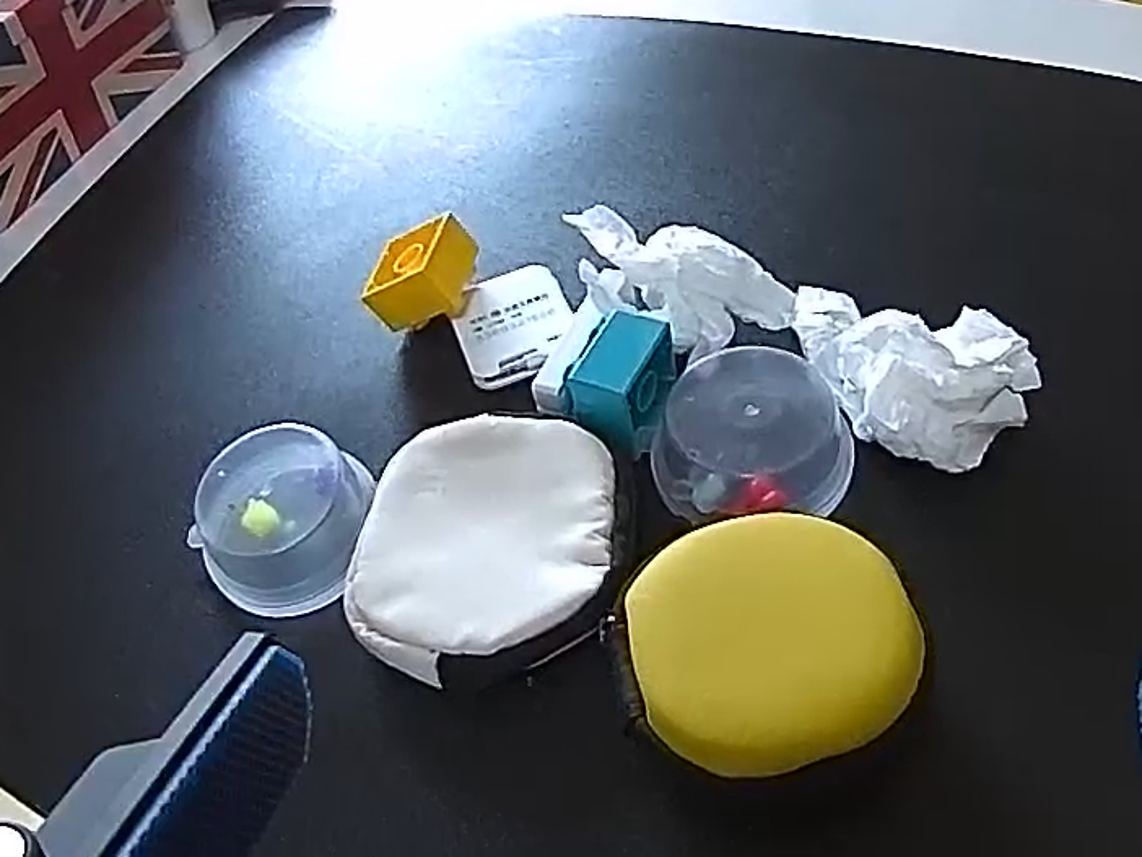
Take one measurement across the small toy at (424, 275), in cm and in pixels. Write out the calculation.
Physical span ≈ 4.3 cm
Edge pixels: (367, 305), (476, 250)
Span in pixels = √((476 − 367)² + (305 − 250)²) = 122 px
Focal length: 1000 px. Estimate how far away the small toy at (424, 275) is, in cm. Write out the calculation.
Depth = focal length × physical span / span in pixels = 1000 × 4.3 / 122 = 35.2 cm
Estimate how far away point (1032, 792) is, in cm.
22.5
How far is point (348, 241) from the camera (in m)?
0.388
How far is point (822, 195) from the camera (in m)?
0.391
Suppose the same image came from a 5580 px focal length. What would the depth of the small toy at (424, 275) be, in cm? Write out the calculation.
Depth = focal length × physical span / span in pixels = 5580 × 4.3 / 122 = 196.7 cm
